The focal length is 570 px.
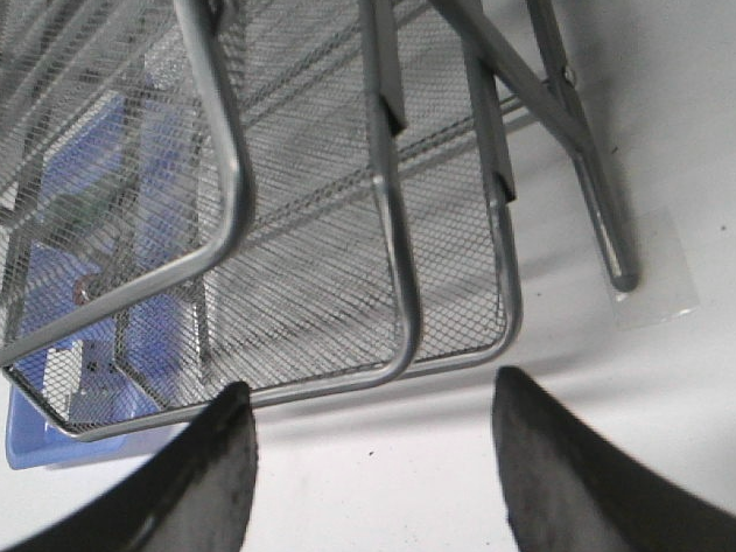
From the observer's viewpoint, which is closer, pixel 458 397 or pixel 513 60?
pixel 513 60

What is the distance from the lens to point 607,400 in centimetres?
22.3

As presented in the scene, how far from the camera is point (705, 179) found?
21.5 cm

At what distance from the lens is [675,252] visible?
0.711 ft

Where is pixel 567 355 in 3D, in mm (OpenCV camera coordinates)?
(81, 32, 237)

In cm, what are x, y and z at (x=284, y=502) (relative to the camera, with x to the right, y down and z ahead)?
(-4.8, 12.9, 33.2)

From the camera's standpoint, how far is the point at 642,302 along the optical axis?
221 mm

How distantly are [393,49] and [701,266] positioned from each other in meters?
0.139

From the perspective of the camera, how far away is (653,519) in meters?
0.064

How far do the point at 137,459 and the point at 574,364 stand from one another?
346 millimetres

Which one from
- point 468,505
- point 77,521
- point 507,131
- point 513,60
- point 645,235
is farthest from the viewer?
point 507,131

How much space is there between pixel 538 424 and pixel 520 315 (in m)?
0.113

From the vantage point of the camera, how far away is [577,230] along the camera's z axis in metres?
0.244

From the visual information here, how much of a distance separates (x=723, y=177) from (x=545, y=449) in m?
0.175

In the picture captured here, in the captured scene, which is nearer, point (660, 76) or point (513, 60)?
point (513, 60)

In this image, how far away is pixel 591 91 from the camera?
252 millimetres

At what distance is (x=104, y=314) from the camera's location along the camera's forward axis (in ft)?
0.545

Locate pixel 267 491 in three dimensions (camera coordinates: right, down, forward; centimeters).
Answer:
(-5.9, 12.7, 34.4)

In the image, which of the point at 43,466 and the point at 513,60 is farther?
the point at 43,466

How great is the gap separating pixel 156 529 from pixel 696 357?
198 millimetres

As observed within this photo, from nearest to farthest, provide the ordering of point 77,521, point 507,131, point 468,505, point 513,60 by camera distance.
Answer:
point 77,521 < point 513,60 < point 468,505 < point 507,131

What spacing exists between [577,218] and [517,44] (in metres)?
0.095

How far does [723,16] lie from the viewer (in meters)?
0.222
